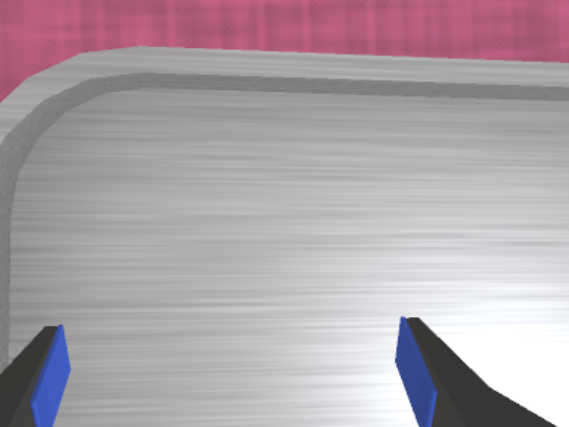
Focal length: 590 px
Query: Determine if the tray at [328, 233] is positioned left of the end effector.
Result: No
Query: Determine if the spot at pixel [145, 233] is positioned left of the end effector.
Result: Yes
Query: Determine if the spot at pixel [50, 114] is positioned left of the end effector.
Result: Yes
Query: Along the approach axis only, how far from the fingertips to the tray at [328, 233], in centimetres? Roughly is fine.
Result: 8
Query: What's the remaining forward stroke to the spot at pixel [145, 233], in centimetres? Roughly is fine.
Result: 7
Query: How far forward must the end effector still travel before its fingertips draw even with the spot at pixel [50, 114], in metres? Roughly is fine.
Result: 0.07
